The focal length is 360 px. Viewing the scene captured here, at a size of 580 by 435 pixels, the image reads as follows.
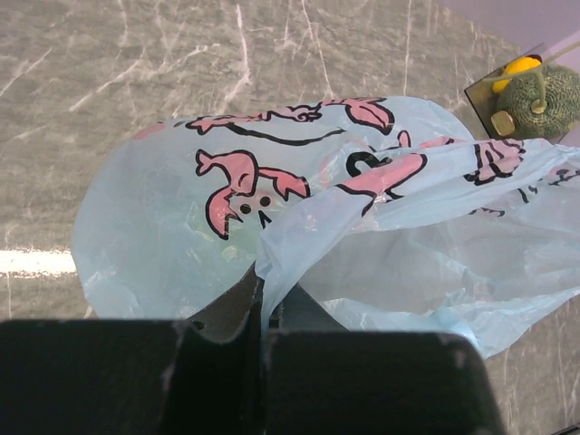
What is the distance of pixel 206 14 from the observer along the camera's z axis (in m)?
0.380

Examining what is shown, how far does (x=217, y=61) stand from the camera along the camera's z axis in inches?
14.67

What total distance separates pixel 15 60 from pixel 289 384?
1.190 feet

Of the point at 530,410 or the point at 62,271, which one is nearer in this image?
the point at 62,271

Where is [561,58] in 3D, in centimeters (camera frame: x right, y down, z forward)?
(57.2, -33.9, 73.7)

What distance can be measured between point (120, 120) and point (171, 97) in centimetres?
5.5

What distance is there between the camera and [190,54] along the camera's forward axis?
14.16 inches

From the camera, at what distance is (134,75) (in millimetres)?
326

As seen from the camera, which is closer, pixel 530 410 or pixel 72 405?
pixel 72 405

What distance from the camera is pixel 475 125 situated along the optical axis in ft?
1.920

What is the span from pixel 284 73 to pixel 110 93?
0.632 feet

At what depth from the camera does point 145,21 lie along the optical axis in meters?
0.344

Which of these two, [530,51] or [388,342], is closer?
[388,342]

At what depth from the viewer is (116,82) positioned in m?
0.316

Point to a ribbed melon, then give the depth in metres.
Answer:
[545,98], 0.529 metres

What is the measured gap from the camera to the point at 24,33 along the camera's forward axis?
0.950 feet

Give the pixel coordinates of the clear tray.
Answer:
(480, 98)

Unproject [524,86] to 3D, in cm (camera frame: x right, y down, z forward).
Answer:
(37.1, -21.0, 55.3)

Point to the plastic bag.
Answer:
(181,226)
